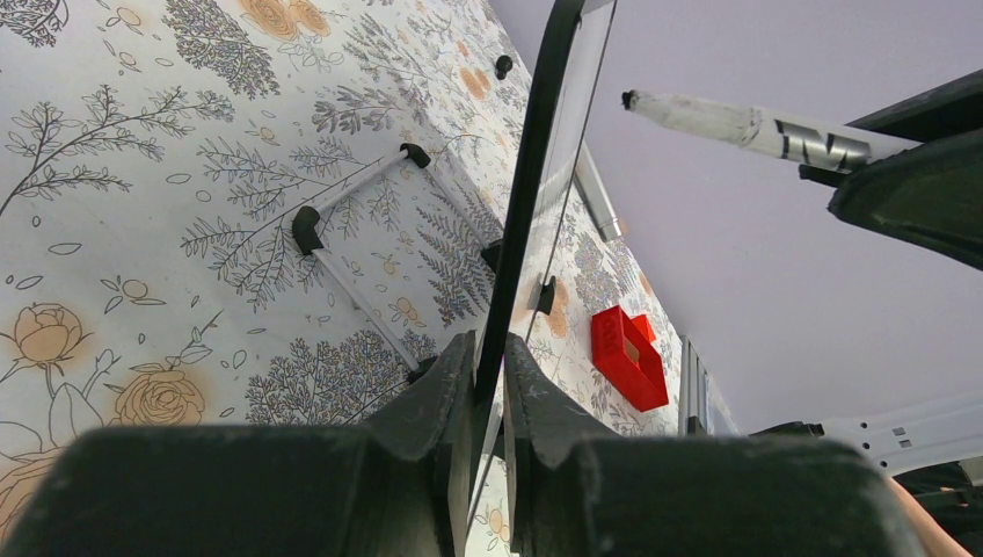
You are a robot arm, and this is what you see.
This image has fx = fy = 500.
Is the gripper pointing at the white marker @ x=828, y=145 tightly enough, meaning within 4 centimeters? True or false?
False
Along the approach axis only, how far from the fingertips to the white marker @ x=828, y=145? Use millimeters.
14 millimeters along the approach axis.
